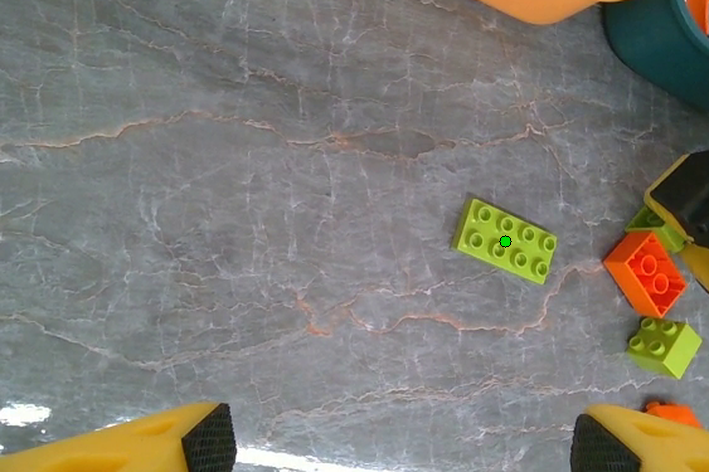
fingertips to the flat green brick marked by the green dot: 21.2 cm
